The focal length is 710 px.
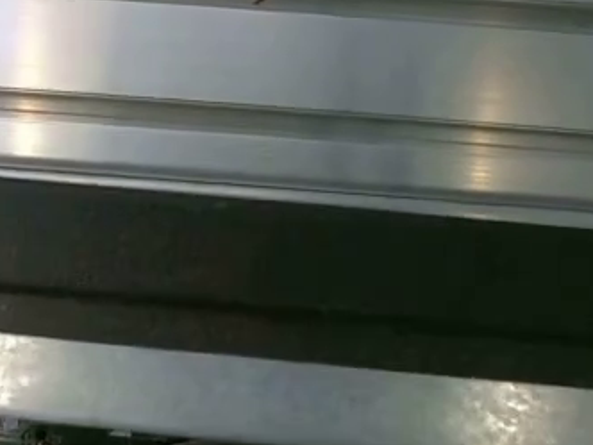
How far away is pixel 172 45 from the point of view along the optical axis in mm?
229

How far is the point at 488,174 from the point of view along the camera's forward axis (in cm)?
24.3

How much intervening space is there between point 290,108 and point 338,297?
0.606 feet

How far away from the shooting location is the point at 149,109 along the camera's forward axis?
229 mm

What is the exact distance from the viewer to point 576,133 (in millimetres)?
246

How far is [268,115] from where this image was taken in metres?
0.234

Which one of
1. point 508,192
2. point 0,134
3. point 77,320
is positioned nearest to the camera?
point 77,320

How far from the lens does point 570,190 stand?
24.6 cm

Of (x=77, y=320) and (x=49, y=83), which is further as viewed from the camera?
(x=49, y=83)

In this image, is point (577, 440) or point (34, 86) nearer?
point (577, 440)

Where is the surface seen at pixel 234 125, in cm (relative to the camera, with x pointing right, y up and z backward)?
(-2.1, 3.2, -23.3)

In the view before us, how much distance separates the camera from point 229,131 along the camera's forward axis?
0.232 m

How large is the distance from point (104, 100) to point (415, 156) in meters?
0.103

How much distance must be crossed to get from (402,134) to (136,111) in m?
0.087

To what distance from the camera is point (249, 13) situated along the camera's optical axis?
9.13 inches

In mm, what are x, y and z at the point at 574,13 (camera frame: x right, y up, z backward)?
(88, 67, -245)

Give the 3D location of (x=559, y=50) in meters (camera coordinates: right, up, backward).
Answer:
(0.084, 0.055, -0.244)

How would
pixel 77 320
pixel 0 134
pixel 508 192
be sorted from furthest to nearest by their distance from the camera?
pixel 508 192, pixel 0 134, pixel 77 320

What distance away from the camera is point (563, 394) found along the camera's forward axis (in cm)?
5.8

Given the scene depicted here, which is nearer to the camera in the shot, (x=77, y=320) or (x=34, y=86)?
(x=77, y=320)

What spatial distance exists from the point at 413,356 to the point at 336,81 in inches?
7.41

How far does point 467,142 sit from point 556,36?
0.044m

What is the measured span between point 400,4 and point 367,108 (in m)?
0.035
